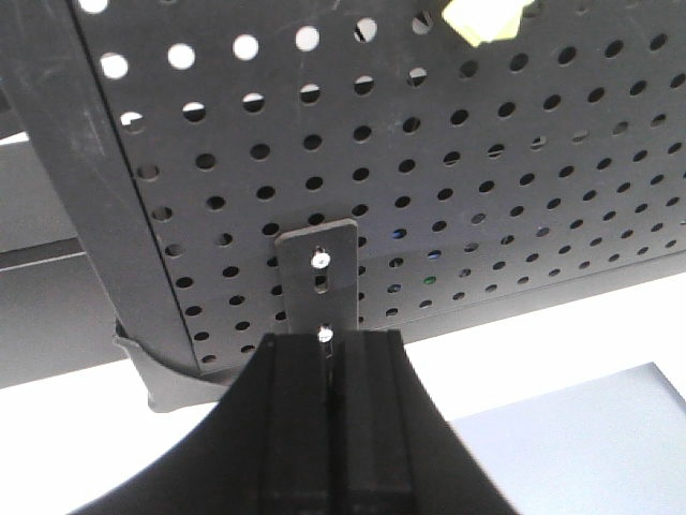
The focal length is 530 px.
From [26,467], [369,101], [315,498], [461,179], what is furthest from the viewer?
[26,467]

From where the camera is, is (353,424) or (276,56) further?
(276,56)

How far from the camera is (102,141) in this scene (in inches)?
5.52

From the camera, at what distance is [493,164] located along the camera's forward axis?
0.185 metres

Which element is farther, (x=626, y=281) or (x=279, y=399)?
(x=626, y=281)

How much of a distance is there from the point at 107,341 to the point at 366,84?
6.78 inches

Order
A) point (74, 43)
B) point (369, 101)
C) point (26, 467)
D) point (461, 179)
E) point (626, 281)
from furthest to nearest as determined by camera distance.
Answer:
point (626, 281), point (26, 467), point (461, 179), point (369, 101), point (74, 43)

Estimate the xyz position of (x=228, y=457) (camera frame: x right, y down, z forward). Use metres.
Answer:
(-0.014, 0.030, 0.072)

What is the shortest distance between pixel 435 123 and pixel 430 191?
28mm

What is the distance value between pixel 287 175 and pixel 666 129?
0.464ft

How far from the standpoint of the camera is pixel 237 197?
0.546 ft

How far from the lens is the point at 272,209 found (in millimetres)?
173

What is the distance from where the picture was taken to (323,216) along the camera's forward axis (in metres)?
0.182

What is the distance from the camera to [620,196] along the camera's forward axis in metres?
0.216

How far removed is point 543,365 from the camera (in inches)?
10.23

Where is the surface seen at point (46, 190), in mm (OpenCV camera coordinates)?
(-109, -18, 205)

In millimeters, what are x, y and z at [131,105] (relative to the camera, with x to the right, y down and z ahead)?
(-51, -34, 137)

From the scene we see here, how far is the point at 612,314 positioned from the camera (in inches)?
10.61

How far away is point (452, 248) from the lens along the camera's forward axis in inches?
8.31

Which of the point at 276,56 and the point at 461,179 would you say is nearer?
the point at 276,56

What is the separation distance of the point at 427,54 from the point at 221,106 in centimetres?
6.0

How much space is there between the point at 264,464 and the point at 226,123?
0.100 m

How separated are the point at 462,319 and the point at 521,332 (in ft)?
0.108
